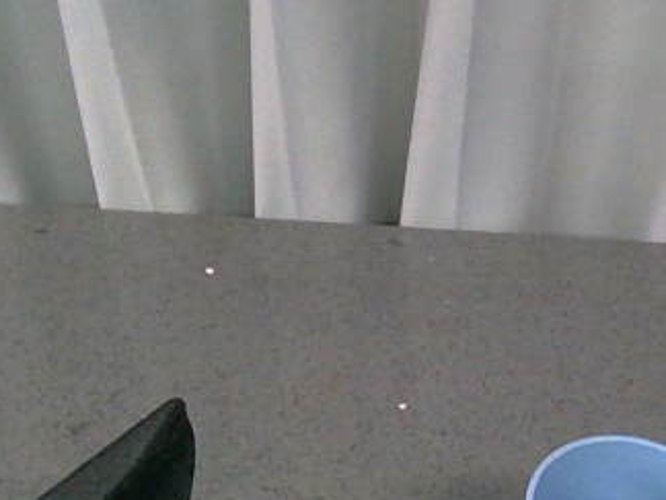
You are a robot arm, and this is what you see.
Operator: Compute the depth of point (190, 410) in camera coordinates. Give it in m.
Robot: 0.496 m
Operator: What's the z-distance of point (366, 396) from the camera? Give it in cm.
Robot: 49.7 cm
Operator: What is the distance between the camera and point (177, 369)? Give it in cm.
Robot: 52.9 cm
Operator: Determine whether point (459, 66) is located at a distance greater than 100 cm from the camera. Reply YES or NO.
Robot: NO
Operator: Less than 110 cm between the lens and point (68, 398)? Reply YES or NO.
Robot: YES
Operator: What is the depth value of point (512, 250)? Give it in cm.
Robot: 63.0 cm
